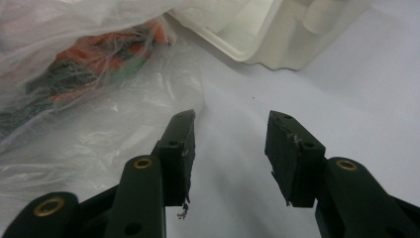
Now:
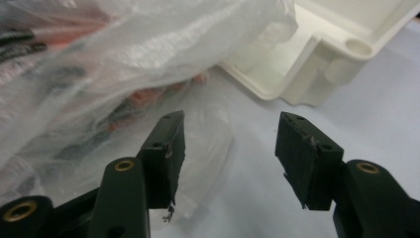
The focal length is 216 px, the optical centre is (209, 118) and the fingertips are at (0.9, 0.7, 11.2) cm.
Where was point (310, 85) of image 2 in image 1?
[289, 43]
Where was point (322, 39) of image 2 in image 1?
out of view
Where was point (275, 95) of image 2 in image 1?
[250, 55]
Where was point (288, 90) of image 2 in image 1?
[266, 51]
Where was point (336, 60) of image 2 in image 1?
[315, 2]
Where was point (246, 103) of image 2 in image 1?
[220, 69]
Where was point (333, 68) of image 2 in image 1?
[312, 14]
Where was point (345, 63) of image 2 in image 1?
[325, 4]
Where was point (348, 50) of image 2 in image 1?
out of view
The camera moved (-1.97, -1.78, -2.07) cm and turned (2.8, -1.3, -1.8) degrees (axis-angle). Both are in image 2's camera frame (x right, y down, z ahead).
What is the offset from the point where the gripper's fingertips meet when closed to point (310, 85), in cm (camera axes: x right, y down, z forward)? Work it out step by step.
Match in image 1: (289, 43)
Lens distortion: small
With the camera's turn undone = (289, 43) rotated by (-2.8, 1.3, 1.8) degrees = (295, 57)
Shift in y = 57 − 85 = -28 px
Pixels from centre = 57 − 118 = -61 px
Depth = (focal length × move down − pixels from centre × move ahead) / shift = (216 × (-1.78) − (-61) × (-2.07)) / (-28) = (-384.48 − 126.27) / (-28) = -510.75 / (-28) = 18.2 cm
Right of the camera = (x − centre x) × depth / focal length = (310 − 209) × 18.2 / 216 = 8.5 cm
Down from the camera = (y − centre y) × depth / focal length = (85 − 118) × 18.2 / 216 = -2.8 cm
Offset = (right, down, depth) − fingertips = (8.5, -2.8, 18.2) − (0.9, 0.7, 11.2) = (7.6, -3.5, 7.0) cm
Would closing now pinch that exact spot? no
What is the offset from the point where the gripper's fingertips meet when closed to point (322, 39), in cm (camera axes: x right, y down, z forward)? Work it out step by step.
Match in image 1: out of view, so can't triangulate
Depth ≈ 13.3 cm
Right of the camera = (x − centre x) × depth / focal length = (322 − 209) × 13.3 / 216 = 7.0 cm
Down from the camera = (y − centre y) × depth / focal length = (39 − 118) × 13.3 / 216 = -4.9 cm
Offset = (right, down, depth) − fingertips = (7.0, -4.9, 13.3) − (0.9, 0.7, 11.2) = (6.1, -5.6, 2.1) cm
Would closing now pinch that exact spot? no
